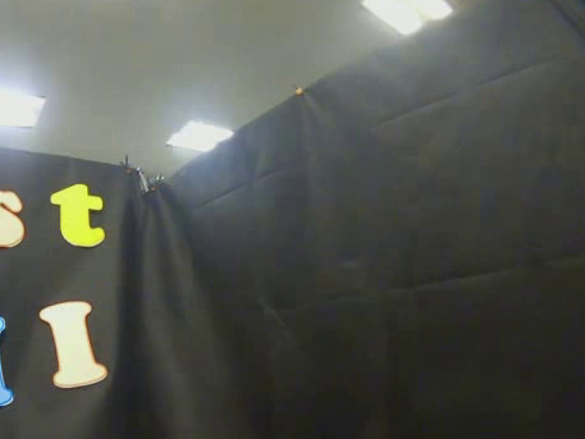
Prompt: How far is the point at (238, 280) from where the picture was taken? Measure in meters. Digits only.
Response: 1.08

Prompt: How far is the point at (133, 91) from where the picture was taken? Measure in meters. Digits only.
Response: 2.68

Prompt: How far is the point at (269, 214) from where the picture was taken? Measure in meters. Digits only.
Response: 1.05

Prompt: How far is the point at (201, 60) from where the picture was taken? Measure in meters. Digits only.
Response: 2.55

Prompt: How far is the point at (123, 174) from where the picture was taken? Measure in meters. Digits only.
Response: 1.50

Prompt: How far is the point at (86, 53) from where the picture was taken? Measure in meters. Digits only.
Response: 2.20

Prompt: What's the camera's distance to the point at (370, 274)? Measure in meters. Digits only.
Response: 0.83

